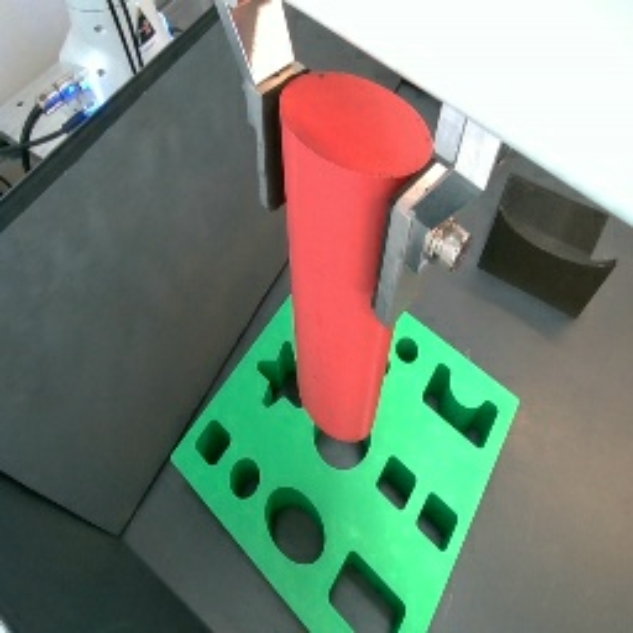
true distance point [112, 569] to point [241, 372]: 16 centimeters
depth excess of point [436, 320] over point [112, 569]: 14 centimeters
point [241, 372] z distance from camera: 38 centimeters
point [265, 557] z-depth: 31 centimeters
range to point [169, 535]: 37 centimeters
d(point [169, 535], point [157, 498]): 3 centimeters
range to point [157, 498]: 38 centimeters
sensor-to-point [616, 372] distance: 42 centimeters
